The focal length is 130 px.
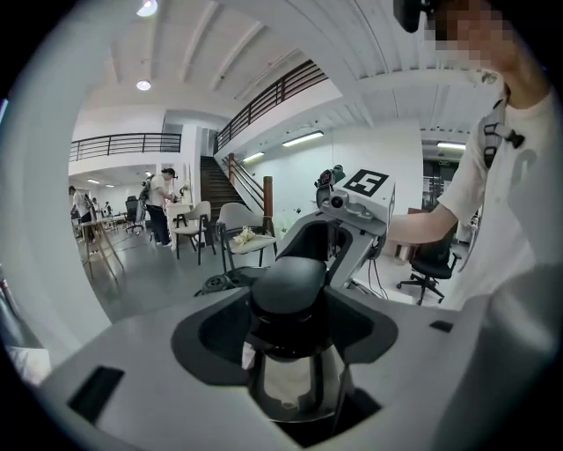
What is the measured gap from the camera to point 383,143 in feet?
6.967

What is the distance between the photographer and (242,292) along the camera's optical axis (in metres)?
0.078

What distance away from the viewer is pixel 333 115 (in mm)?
2243

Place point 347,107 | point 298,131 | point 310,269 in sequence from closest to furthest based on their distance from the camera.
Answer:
1. point 310,269
2. point 347,107
3. point 298,131

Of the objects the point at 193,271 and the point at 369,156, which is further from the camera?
the point at 369,156

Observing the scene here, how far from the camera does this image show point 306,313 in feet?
0.275

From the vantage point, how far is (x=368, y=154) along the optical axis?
7.843 ft

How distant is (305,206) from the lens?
12.240 ft

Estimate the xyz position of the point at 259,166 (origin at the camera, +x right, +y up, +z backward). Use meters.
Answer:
(-0.979, 2.261, -4.800)

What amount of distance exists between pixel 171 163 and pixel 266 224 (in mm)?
5396

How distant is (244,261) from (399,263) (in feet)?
8.730

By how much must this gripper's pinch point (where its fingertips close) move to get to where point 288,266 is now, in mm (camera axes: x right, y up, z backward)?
(-5, 13, -15)

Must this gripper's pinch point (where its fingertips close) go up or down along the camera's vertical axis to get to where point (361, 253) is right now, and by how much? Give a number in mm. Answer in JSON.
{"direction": "up", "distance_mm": 24}

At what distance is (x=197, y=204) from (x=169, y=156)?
435.8 cm

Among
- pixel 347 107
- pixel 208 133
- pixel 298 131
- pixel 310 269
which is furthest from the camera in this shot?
pixel 208 133

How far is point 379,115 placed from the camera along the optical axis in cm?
189.9

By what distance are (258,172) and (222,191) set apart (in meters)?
1.939

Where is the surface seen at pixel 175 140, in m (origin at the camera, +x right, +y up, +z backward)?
(-4.368, 3.388, -3.897)

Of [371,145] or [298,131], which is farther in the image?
[298,131]

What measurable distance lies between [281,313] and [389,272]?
2.432 meters

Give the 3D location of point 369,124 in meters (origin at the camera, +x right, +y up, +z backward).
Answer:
(1.743, 2.078, -2.088)

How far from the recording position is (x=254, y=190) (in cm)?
326.6

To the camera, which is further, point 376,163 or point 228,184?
point 228,184

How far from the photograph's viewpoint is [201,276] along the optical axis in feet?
4.215

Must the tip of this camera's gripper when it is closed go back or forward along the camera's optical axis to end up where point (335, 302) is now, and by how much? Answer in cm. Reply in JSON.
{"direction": "back", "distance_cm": 3.8}

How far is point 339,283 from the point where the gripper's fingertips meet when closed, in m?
0.041

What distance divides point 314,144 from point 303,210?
6.099 feet
